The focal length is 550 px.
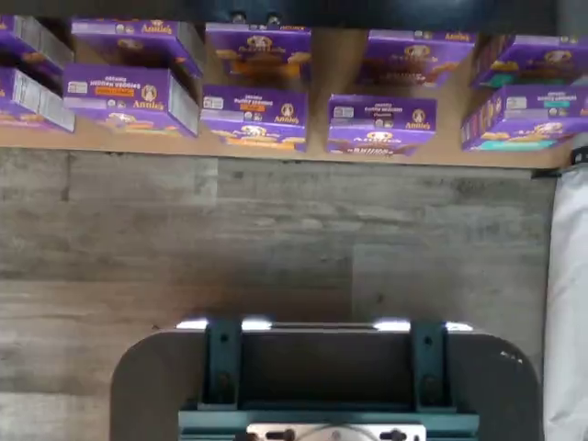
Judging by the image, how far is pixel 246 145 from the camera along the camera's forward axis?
2.951 ft

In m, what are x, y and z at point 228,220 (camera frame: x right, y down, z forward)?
(-0.133, -0.019, 0.997)

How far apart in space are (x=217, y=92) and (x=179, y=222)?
339 millimetres

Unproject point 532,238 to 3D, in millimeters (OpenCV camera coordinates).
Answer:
(410, 14, 992)

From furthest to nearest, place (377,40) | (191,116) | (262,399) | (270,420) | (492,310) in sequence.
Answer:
1. (492,310)
2. (191,116)
3. (377,40)
4. (262,399)
5. (270,420)

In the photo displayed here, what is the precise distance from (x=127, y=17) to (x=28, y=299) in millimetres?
814

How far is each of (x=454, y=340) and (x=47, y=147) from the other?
719mm

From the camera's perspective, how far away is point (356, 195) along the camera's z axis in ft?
3.273

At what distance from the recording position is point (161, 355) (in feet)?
2.179

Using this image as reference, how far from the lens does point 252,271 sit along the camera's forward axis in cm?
99.5

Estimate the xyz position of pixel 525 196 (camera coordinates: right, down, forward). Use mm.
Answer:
(400, -61, 993)

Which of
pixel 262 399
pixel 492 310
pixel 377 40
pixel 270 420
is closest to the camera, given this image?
pixel 270 420

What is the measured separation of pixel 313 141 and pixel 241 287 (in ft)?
0.956

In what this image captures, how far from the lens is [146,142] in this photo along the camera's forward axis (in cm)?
92.8

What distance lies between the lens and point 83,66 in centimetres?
72.6

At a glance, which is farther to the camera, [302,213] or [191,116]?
[302,213]

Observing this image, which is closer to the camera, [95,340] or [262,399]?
[262,399]

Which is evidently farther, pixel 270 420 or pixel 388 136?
pixel 388 136

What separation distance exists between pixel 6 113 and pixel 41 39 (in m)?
0.119

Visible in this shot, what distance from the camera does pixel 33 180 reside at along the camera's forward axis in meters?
1.007

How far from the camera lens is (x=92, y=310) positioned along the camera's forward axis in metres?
0.999

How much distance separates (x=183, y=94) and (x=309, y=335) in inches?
15.42

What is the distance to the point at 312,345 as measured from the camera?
2.184 ft
